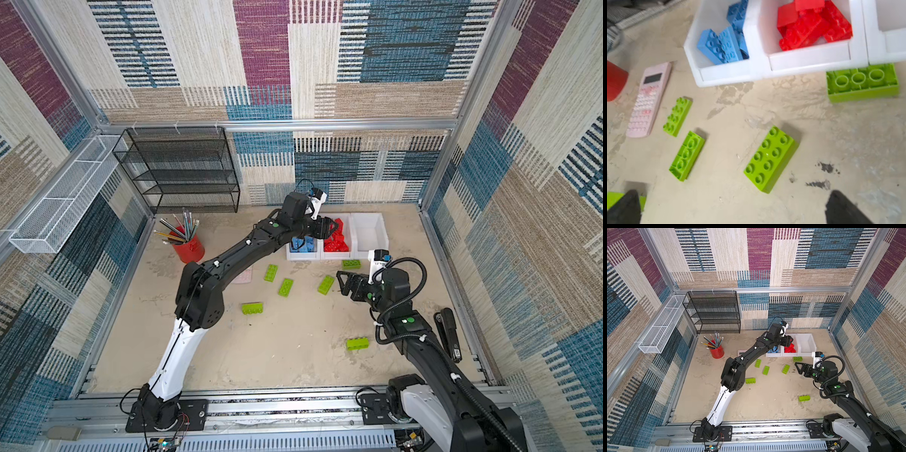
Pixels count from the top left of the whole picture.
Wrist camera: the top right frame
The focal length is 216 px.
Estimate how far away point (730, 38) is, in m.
0.33
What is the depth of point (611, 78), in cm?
55.4
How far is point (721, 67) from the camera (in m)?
0.32
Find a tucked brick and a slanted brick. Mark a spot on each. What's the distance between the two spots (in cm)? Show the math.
Tucked brick: at (862, 82), depth ≈ 22.1 cm
Slanted brick: at (769, 158), depth ≈ 24.1 cm
Difference in the image plane ≈ 12.1 cm
Depth difference = 24.1 - 22.1 = 2.0 cm
Distance = sqrt(difference in the image plane^2 + depth difference^2) = sqrt(12.1^2 + 2.0^2) = 12.3 cm
